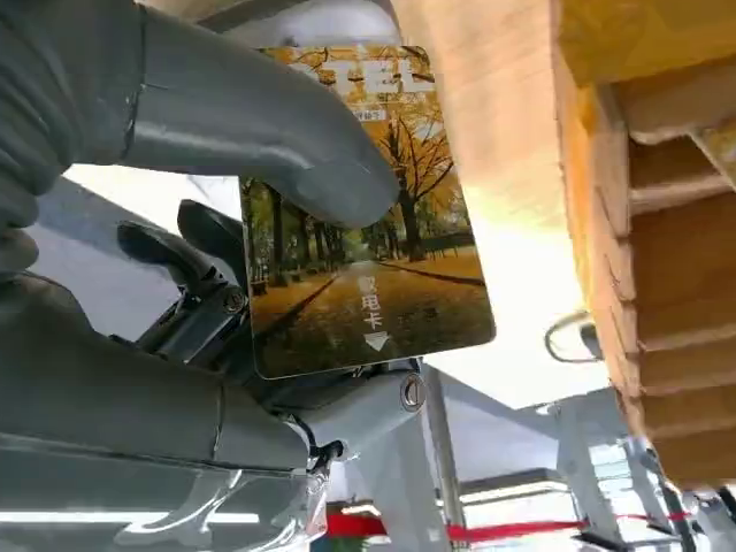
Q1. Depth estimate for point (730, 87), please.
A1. ~117 millimeters

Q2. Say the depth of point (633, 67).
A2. ~126 millimeters

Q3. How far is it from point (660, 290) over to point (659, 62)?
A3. ~79 millimeters

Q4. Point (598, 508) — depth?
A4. ~2863 millimeters

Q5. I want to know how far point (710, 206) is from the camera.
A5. ~175 millimeters

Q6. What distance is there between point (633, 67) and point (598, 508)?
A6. ~3343 millimeters

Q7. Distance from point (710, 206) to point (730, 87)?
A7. ~71 millimeters

